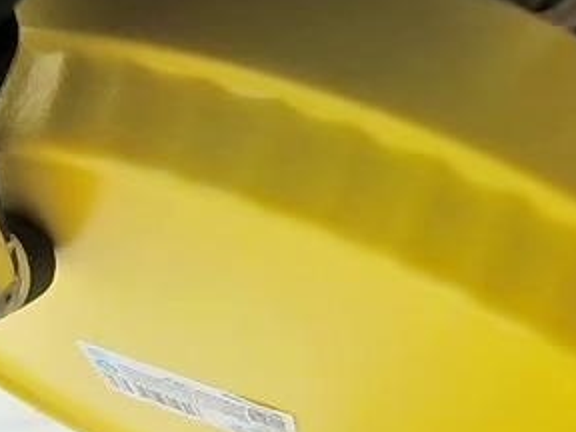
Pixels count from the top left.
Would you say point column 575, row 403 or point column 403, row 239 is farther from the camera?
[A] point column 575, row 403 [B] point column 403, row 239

A

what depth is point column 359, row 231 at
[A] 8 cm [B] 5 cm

A

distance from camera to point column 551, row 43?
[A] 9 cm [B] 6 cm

A

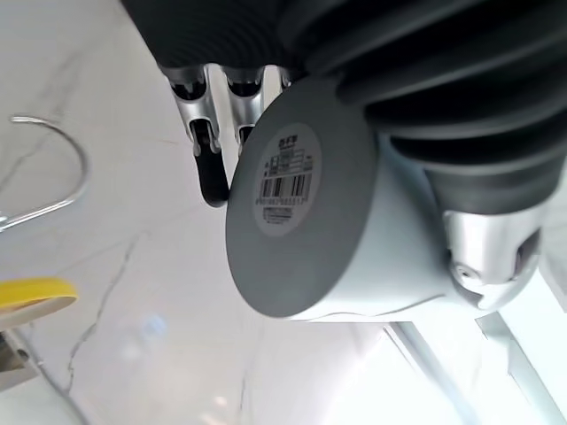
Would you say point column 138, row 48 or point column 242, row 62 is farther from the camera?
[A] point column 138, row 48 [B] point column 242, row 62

A

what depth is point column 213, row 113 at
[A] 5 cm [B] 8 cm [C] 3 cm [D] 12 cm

D

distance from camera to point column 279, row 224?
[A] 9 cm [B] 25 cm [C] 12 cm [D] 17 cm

A

